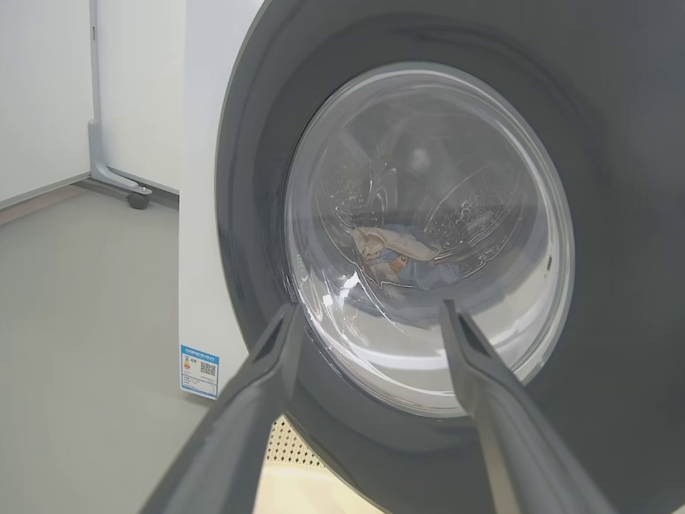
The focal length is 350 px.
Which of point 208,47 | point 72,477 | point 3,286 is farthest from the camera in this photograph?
point 3,286

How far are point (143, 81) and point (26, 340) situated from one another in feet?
1.881

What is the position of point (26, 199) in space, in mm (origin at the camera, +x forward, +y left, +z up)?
(790, 712, 129)

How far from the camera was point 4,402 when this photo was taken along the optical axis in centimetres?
50.5

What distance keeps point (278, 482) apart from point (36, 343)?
1.506ft

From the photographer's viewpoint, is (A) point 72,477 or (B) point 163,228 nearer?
(A) point 72,477

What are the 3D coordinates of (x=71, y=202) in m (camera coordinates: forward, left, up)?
(0.899, 0.689, 0.139)

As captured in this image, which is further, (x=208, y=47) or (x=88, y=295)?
(x=88, y=295)

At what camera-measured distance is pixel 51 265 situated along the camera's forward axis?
72.3 centimetres

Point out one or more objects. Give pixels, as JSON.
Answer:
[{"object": "washing machine door", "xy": [656, 250]}]

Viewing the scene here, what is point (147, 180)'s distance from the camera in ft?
2.993

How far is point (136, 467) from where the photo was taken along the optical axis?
487 millimetres

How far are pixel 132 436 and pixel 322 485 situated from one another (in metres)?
0.289

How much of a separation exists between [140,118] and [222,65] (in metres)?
0.668

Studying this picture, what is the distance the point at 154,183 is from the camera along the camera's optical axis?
35.93 inches

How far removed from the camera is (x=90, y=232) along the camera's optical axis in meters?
0.831

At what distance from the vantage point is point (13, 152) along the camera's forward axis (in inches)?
28.29

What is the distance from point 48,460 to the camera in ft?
1.529
